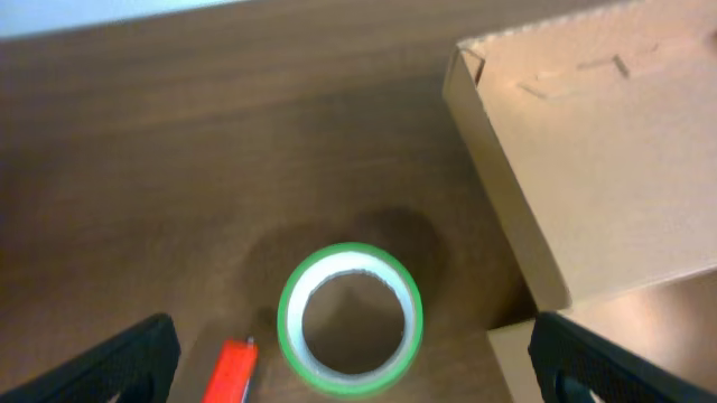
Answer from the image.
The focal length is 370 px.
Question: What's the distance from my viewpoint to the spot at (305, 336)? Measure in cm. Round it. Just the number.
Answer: 27

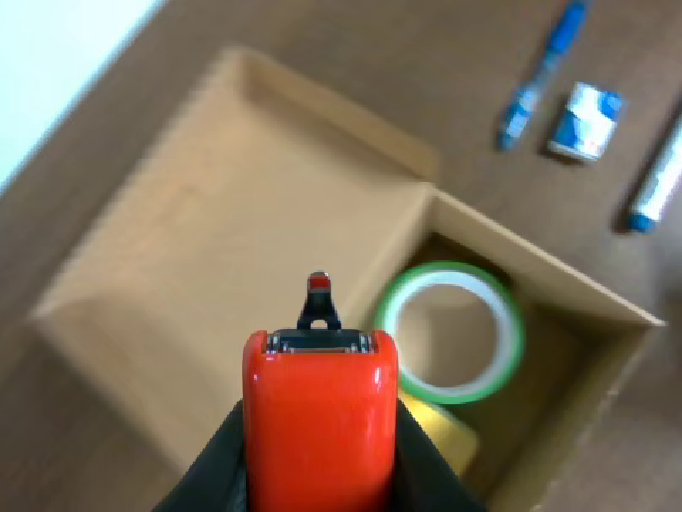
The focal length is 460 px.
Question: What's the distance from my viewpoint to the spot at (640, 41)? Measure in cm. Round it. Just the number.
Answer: 36

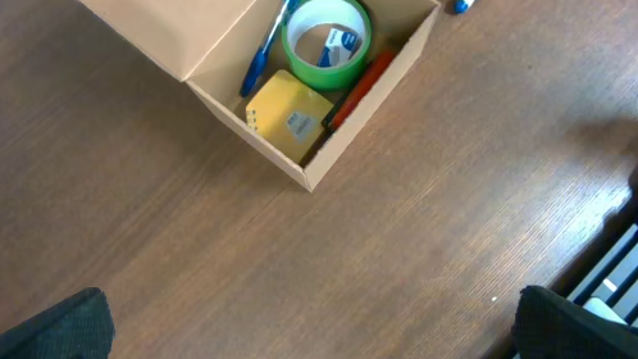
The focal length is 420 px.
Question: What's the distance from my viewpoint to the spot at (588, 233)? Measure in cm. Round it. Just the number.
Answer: 41

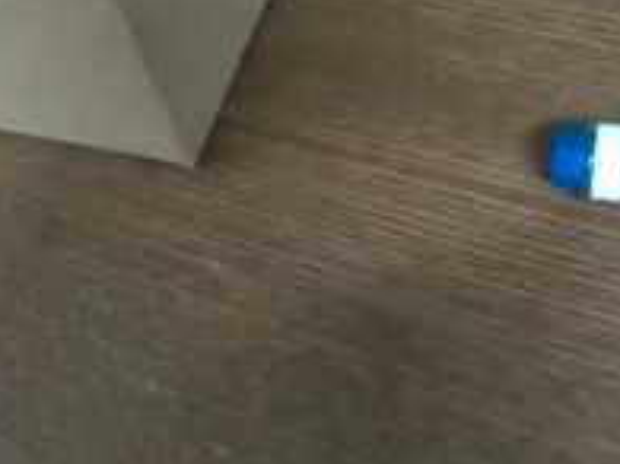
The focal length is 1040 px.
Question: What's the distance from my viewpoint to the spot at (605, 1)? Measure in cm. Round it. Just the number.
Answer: 24

